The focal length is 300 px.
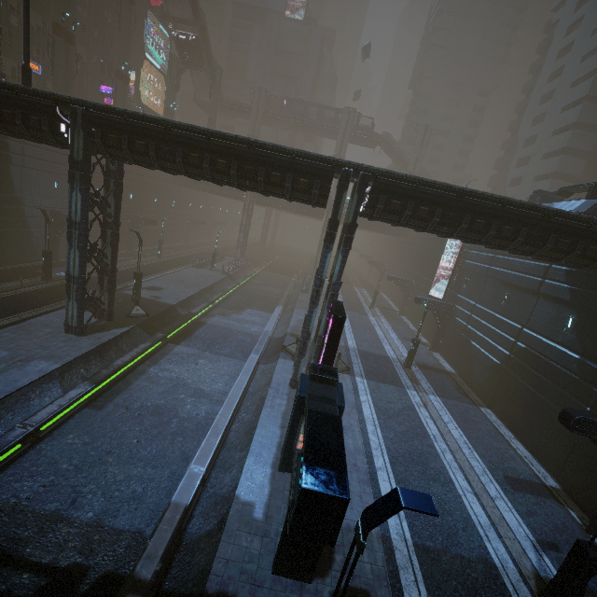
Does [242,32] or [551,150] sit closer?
[551,150]

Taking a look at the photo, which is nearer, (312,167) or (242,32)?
(312,167)

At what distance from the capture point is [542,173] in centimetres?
4134

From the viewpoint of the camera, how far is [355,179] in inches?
655

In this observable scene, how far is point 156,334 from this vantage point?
2053 centimetres

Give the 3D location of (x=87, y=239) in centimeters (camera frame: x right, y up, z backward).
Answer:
(-1138, 319, -1608)

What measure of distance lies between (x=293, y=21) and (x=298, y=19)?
3.60ft

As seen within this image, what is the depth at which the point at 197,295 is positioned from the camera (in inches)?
1194

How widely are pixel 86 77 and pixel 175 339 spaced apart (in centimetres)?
4391

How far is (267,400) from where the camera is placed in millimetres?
15555

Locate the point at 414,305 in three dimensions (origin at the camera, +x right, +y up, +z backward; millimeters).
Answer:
(14979, -902, -38500)

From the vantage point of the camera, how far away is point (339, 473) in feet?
23.3

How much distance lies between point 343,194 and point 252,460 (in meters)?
12.4

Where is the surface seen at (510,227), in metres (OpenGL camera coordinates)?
(9.90, 3.33, -13.92)

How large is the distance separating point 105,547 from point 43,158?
103 ft

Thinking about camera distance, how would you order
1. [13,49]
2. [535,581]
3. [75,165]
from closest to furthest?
[535,581] < [75,165] < [13,49]

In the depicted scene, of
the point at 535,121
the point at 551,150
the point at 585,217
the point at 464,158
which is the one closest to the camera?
the point at 585,217

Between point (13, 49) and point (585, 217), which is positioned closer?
point (585, 217)

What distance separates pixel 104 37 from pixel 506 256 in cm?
5695

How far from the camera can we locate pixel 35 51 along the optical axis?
35219 millimetres

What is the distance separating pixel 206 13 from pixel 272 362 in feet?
307

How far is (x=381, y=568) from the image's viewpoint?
8898 millimetres

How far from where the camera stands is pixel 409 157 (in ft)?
186
